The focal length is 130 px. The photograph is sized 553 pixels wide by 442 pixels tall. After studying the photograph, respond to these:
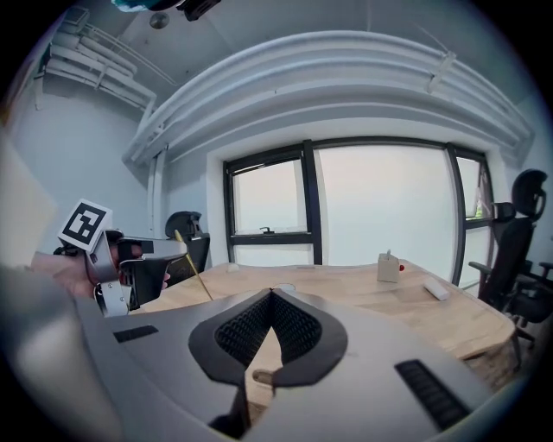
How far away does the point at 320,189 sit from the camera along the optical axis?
1.088 meters

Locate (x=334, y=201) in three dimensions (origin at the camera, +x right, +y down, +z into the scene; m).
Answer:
(0.509, -0.186, 1.065)

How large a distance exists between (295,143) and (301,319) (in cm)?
130.1

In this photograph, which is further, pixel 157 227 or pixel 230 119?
pixel 157 227

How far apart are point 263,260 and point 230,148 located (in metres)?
1.099

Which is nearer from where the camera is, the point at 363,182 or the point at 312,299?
the point at 312,299

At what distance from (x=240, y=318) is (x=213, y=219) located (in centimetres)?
118.5

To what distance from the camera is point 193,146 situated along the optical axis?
1136mm

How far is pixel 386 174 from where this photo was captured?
2.993 ft

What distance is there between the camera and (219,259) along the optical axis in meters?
1.135

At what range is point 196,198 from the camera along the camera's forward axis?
3.606ft

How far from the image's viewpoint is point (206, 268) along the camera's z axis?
1035 millimetres

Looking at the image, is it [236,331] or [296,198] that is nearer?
[236,331]

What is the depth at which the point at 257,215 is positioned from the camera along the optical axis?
4.190 feet

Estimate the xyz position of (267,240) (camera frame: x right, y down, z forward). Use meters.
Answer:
(-0.078, 0.161, 1.191)

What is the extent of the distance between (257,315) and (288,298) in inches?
1.03

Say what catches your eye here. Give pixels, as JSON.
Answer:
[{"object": "slanting spoon", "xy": [194, 275]}]

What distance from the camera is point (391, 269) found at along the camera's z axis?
17.41 inches
